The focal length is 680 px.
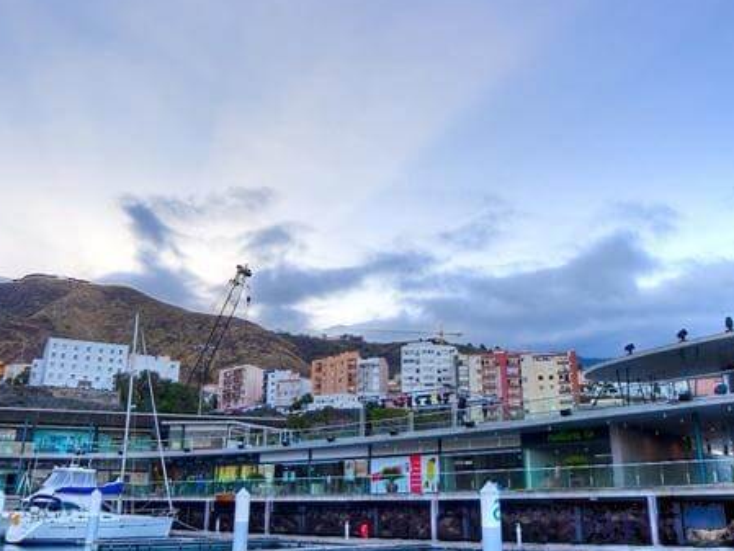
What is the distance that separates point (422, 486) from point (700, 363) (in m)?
14.9

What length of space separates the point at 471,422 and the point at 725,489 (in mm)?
12609

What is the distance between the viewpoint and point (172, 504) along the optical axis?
1845 inches

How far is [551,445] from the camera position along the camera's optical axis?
3215 cm

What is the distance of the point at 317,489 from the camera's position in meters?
38.4

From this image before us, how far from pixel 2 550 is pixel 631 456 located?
3008cm

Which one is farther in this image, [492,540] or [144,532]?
[144,532]

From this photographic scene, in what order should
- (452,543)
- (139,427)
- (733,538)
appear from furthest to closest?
(139,427) → (452,543) → (733,538)

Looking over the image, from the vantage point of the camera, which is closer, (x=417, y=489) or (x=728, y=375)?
(x=728, y=375)

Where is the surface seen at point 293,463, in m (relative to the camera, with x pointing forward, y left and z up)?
(45.28, 4.88, -12.60)

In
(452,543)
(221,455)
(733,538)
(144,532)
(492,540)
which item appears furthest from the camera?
(221,455)

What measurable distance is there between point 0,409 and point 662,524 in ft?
186

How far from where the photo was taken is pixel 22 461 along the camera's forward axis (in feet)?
202

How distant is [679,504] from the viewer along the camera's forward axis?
25145mm

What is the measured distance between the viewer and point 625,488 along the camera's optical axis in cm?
2608

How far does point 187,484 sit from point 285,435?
7.61m

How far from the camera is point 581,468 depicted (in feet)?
88.5

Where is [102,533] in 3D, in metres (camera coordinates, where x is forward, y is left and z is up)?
(35.51, 13.82, -13.54)

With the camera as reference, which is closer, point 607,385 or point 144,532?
point 607,385

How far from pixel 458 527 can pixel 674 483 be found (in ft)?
36.0

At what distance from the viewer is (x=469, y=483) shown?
3195cm

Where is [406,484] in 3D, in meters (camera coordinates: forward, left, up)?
(35.81, -2.10, -11.12)

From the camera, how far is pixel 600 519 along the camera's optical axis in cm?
2717
